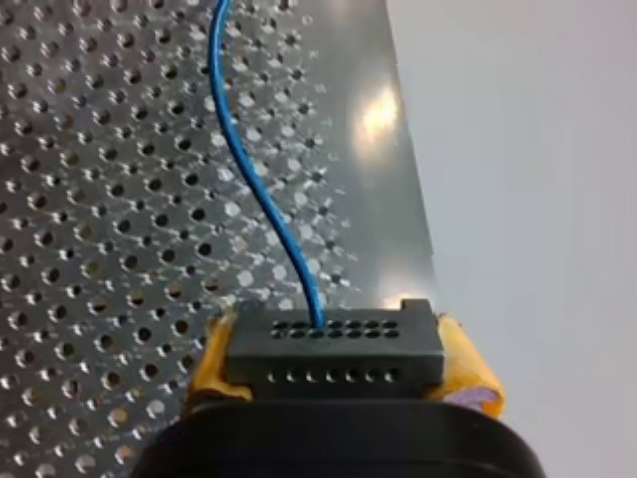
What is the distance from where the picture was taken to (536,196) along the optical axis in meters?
0.378

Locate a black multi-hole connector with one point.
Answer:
(333, 337)

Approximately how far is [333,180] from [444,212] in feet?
0.238

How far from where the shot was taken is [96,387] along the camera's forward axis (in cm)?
32.0

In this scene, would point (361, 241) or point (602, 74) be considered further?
point (602, 74)

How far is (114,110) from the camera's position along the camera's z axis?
0.333 m

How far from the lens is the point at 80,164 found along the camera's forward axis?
328mm

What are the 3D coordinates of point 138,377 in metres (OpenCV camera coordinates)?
(-0.097, 0.075, 0.324)

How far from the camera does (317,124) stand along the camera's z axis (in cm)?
35.1

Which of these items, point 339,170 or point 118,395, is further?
point 339,170

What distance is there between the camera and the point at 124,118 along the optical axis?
334 mm

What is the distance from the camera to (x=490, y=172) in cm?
37.3

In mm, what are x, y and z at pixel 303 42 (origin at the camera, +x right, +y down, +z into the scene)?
(-9, -114, 354)

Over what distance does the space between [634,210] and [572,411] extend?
137 millimetres

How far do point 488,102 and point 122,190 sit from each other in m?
0.226

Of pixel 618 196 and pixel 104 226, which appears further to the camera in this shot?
pixel 618 196

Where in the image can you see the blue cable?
(251, 180)

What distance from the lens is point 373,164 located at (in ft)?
1.164

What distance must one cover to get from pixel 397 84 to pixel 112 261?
193 millimetres
